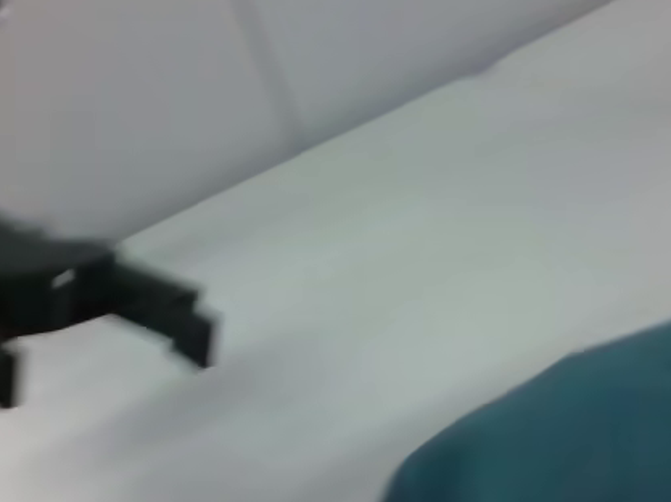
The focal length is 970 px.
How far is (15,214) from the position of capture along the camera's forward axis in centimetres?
79.3

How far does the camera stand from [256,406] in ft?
1.641

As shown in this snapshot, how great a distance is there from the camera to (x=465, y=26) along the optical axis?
2.908ft

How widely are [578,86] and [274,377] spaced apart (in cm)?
37.3

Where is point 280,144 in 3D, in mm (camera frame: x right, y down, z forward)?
(-48, -94, 860)

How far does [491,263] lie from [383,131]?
296 mm

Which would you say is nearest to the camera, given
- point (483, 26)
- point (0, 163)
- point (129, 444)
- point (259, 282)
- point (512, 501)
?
point (512, 501)

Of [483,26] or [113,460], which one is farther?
[483,26]

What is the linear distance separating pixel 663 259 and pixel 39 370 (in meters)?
0.390

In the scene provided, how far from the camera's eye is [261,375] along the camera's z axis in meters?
0.527

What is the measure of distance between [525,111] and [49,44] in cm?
37.2

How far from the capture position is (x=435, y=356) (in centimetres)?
48.5

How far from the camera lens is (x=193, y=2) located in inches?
31.42

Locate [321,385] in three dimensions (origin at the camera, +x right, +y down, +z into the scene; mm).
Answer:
(-7, 69, 498)

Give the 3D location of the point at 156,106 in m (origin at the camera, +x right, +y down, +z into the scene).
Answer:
(-0.149, -0.120, 0.812)

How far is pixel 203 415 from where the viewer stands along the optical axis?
510 millimetres

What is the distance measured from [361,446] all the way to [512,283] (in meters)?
0.137

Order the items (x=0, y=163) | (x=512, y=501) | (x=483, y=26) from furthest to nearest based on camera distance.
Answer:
(x=483, y=26) → (x=0, y=163) → (x=512, y=501)

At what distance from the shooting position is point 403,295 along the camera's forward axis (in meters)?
0.553

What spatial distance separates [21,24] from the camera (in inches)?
29.69

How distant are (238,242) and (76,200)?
17.8 cm

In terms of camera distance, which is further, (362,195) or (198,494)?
(362,195)

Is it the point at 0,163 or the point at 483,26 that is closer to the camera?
the point at 0,163
